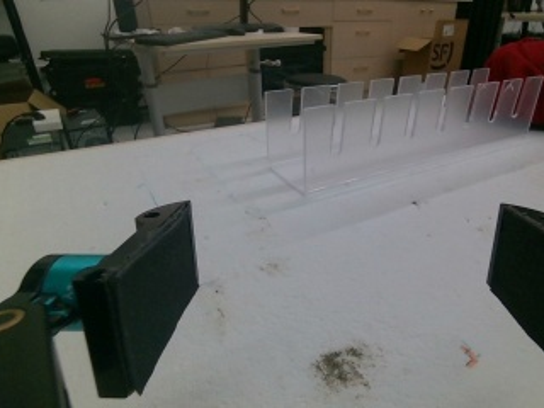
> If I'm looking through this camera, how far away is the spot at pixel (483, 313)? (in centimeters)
I'd say 17.5 cm.
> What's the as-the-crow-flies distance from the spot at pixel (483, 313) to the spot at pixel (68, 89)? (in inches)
About 112.8 in, straight-line.
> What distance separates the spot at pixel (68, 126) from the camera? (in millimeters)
The depth is 1577 mm.
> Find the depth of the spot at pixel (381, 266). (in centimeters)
Estimated at 21.2 cm.
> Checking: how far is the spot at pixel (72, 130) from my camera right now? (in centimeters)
Close to 154.5 cm.
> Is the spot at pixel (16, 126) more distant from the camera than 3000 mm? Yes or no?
no
